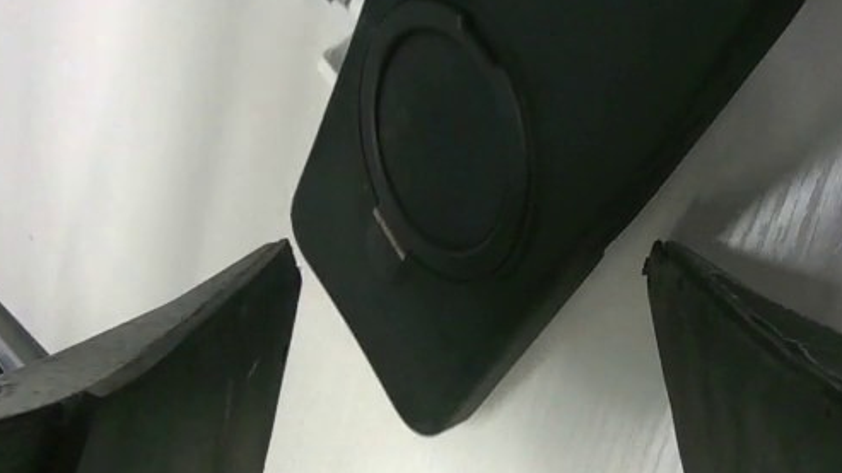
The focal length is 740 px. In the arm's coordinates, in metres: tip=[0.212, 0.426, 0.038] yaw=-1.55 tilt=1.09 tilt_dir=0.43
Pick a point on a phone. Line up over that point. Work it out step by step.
Phone: pixel (543, 53)
Where the gripper would land: (470, 257)
Offset right in the picture ≈ 0.030 m
Offset up in the picture ≈ 0.033 m
Picture right, in the arm's axes = (cos(yaw), sin(yaw)) = (cos(-1.55), sin(-1.55)) = (0.021, -1.000)
Picture up, in the arm's axes = (-sin(yaw), cos(yaw)) = (1.000, 0.021)
Move = offset right × picture right + offset up × picture up = 0.030 × (0.021, -1.000) + 0.033 × (1.000, 0.021) = (0.034, -0.029) m
New position = tip + move = (0.212, 0.426) + (0.034, -0.029) = (0.246, 0.397) m
Distance to move = √(0.034² + (-0.029)²) = 0.045 m
Lined up before moving (within 0.02 m)? 0.045 ≥ 0.02, so no
